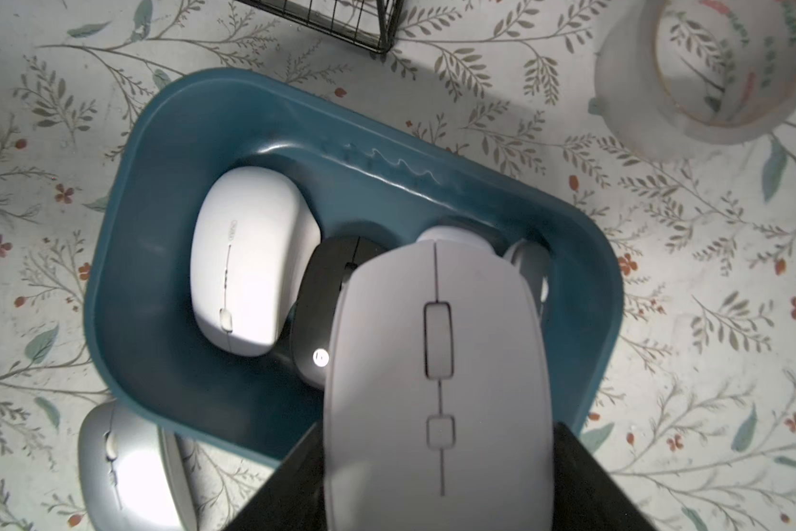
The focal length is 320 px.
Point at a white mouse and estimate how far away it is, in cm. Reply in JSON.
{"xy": [258, 231], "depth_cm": 18.0}
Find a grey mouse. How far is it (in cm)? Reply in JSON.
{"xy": [130, 462], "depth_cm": 20.2}
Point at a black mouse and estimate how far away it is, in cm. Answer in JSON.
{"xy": [344, 253], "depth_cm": 19.4}
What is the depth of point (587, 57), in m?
0.208
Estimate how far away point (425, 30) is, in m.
0.204
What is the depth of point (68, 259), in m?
0.213
